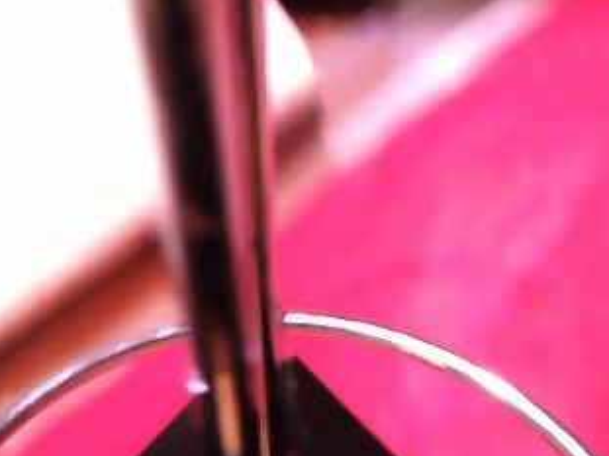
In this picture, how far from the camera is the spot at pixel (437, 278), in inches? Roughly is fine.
Around 10 inches.
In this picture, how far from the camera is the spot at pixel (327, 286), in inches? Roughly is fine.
Around 11 inches.
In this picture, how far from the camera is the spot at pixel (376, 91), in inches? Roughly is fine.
Around 12 inches.
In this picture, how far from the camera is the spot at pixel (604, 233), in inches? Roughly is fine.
Around 9 inches.
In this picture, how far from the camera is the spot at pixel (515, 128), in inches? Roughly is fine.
Around 11 inches.
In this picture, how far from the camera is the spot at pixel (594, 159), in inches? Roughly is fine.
Around 10 inches.
